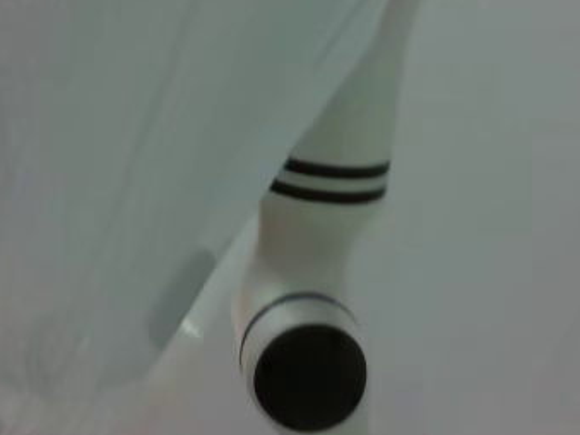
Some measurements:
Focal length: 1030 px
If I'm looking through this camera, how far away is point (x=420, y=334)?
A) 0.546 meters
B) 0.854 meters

B)

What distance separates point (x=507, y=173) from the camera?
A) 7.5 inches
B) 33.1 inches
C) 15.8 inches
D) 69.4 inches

B)

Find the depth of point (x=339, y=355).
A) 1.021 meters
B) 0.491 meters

B)

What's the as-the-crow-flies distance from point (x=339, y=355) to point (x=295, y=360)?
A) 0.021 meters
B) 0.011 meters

A)

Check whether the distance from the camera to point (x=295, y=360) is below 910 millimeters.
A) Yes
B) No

A)

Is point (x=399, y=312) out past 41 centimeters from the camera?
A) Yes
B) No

A)

